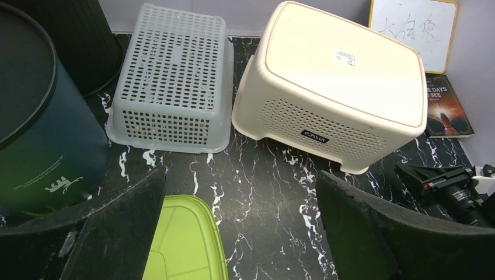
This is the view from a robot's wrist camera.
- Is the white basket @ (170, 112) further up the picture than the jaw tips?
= yes
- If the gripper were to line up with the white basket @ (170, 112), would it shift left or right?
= left
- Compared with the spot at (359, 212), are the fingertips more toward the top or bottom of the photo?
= top
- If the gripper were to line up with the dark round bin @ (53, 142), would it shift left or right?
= left
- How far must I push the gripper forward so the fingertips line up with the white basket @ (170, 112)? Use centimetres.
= 26.1
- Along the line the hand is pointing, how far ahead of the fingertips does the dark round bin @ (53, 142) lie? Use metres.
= 0.115
